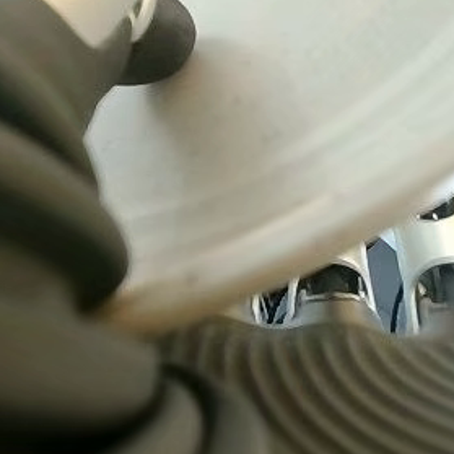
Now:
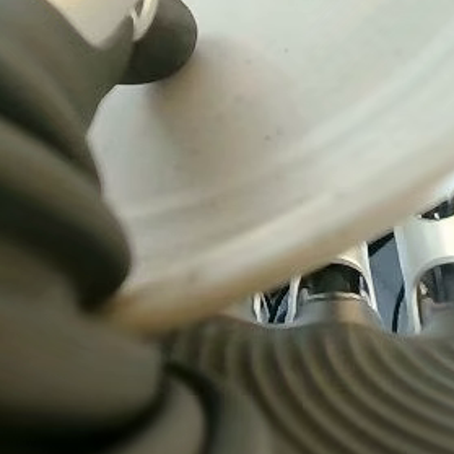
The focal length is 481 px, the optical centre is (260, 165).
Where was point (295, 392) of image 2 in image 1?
on the gripper
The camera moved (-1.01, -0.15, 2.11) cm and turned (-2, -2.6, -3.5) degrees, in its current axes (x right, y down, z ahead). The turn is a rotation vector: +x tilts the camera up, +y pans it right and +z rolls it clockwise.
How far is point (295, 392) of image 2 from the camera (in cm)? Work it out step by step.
In image 1: it moves with the camera, so can't triangulate
Depth ≈ 5.7 cm
